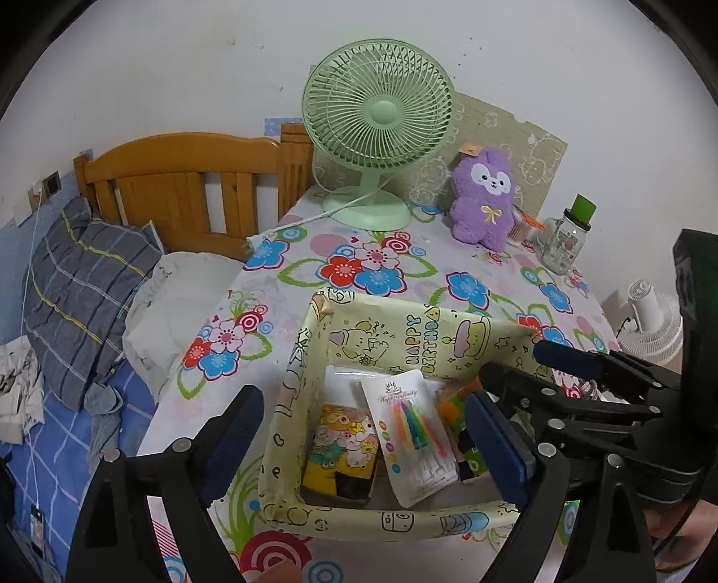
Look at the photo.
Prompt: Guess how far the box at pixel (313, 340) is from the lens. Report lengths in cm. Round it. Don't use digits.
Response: eighteen centimetres

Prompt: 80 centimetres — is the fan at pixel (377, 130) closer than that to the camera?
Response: yep

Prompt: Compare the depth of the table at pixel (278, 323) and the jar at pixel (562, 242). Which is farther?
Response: the jar

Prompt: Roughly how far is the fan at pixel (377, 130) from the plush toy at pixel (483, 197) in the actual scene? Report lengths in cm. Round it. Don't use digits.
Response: twenty-six centimetres

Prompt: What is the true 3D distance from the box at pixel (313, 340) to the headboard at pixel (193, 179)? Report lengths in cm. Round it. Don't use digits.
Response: sixty-seven centimetres

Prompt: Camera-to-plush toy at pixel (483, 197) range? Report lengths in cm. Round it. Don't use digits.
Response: forty-six centimetres

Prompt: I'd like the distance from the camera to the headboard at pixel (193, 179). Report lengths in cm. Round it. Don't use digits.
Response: fifty-six centimetres

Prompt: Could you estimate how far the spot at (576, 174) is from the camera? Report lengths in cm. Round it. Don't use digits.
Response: forty-six centimetres

